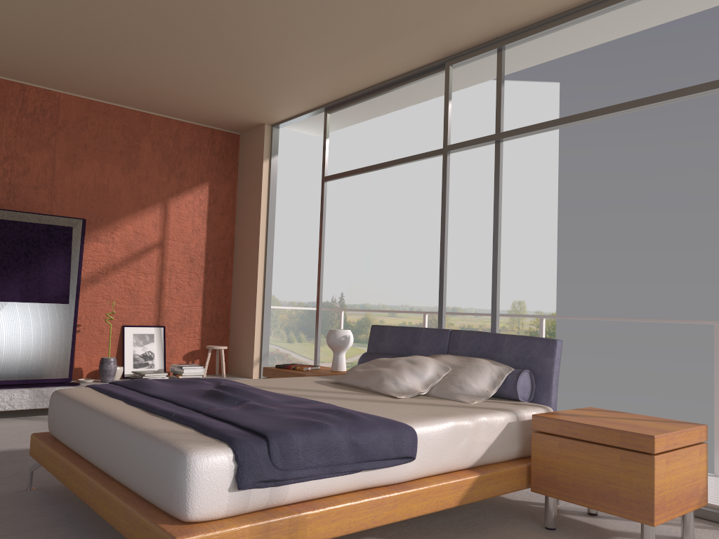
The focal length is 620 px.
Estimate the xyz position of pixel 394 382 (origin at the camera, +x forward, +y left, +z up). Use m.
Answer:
(3.73, -0.21, -0.67)

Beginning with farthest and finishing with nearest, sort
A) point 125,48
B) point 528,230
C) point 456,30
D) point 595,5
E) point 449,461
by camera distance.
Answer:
point 528,230
point 125,48
point 456,30
point 595,5
point 449,461

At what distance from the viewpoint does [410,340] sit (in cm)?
458

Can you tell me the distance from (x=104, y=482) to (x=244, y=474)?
0.78 meters

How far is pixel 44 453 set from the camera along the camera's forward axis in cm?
325

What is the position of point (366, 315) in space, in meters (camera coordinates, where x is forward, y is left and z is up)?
(23.84, -0.28, -1.76)

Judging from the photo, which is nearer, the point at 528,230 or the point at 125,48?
the point at 125,48

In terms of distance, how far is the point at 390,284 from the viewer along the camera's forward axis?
23932 mm

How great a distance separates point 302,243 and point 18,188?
18.1 m

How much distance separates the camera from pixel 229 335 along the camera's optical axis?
7.37m

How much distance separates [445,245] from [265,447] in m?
3.01

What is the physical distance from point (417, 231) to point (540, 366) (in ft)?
67.2

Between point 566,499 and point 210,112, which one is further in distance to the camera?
point 210,112

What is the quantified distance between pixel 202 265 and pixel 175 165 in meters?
1.17

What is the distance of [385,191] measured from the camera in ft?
79.3

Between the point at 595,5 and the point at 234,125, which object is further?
the point at 234,125

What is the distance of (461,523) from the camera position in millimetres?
3174

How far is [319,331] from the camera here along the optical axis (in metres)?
6.26

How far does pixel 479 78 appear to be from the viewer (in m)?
5.52

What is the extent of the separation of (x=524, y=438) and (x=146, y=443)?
193 cm

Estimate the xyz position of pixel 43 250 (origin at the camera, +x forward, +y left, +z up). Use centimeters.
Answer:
(573, 291, 17)

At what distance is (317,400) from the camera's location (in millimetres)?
3370

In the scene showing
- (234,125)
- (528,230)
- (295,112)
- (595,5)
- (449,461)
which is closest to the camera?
(449,461)
